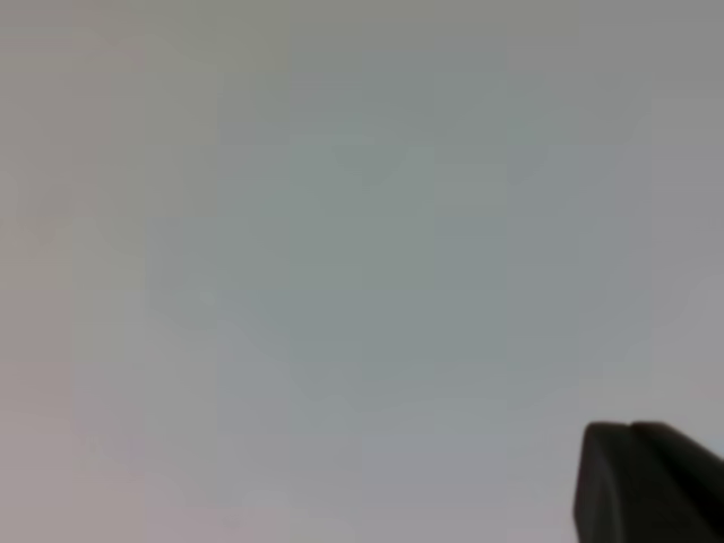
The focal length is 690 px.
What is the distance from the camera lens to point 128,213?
49.0 centimetres

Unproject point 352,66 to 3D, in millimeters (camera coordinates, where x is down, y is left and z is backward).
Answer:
(-151, -2, -461)

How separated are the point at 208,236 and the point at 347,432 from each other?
0.176 meters

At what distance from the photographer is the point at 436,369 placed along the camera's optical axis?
49.8cm

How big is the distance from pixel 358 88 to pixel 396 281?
0.134 metres

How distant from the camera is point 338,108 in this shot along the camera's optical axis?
46.7 cm

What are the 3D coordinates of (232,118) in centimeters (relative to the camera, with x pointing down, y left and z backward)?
(-11.9, 8.0, -47.3)

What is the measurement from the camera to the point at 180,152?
479mm

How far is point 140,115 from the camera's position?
477 mm

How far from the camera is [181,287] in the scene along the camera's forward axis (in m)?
0.498

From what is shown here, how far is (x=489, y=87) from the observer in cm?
45.9

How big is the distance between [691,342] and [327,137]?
0.291 metres

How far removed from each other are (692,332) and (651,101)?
161 mm

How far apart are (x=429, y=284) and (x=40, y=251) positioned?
0.281 metres

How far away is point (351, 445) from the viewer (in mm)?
514

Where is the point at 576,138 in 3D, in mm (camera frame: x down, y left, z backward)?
(-102, -151, -463)

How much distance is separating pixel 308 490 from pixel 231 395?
9.3 centimetres

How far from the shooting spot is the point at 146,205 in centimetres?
48.8
